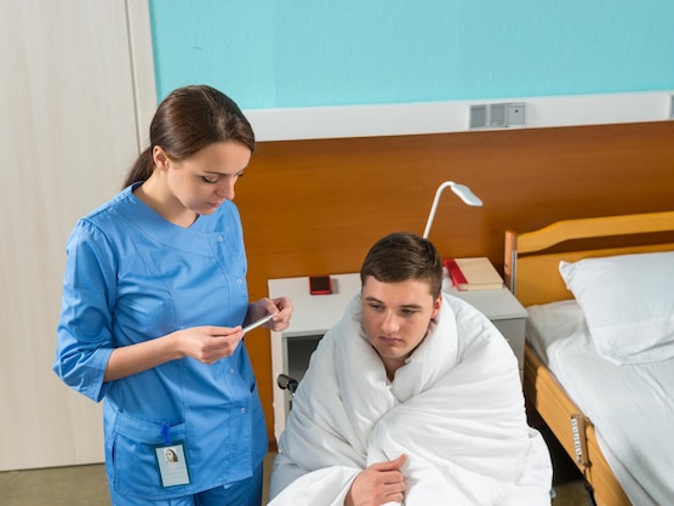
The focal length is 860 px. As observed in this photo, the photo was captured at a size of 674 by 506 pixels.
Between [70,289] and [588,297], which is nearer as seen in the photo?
[70,289]

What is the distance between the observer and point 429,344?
2.11m

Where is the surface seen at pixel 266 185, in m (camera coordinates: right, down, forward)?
(-0.26, -0.24, 3.12)

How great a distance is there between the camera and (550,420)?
2886 mm

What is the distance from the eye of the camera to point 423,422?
2028 millimetres

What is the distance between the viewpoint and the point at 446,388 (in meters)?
2.08

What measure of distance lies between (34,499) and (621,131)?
2.56 m

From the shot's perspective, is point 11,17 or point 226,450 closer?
point 226,450

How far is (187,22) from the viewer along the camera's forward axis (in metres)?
2.91

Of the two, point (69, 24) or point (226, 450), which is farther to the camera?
point (69, 24)

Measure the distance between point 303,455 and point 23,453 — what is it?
1.71 metres

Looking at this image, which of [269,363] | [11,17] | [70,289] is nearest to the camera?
[70,289]

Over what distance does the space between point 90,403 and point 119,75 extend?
4.05 ft

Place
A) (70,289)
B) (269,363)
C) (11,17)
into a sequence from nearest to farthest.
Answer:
1. (70,289)
2. (11,17)
3. (269,363)

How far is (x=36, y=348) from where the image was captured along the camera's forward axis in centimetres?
320

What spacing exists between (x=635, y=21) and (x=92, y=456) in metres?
2.62

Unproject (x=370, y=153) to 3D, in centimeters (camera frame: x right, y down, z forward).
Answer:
(12, -36, 312)

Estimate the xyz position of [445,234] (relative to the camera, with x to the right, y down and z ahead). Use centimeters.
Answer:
(41, -7, 328)

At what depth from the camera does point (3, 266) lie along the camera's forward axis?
3100mm

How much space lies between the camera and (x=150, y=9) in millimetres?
2887

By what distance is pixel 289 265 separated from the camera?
3240 millimetres

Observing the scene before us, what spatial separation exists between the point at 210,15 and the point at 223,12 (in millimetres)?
45

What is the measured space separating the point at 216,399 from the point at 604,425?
1.19 meters
